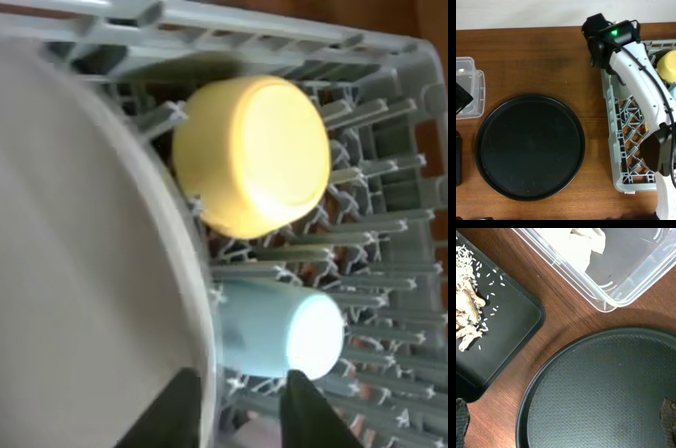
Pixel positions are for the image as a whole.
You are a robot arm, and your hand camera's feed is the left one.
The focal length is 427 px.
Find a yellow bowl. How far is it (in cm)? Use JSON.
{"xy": [251, 155], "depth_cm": 26.2}
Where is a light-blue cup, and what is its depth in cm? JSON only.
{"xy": [282, 331], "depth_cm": 26.2}
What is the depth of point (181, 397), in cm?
7.8
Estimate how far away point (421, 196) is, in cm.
46.9
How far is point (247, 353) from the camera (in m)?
0.279
